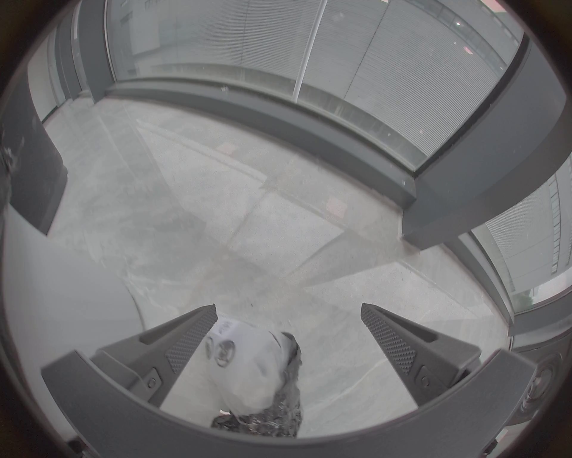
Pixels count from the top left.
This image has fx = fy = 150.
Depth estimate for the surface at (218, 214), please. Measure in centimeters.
19.7
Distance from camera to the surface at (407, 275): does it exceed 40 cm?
no
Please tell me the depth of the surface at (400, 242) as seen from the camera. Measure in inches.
9.3
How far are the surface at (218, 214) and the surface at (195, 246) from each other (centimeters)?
5.1
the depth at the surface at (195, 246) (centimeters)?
17.4
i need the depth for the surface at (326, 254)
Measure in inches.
8.0
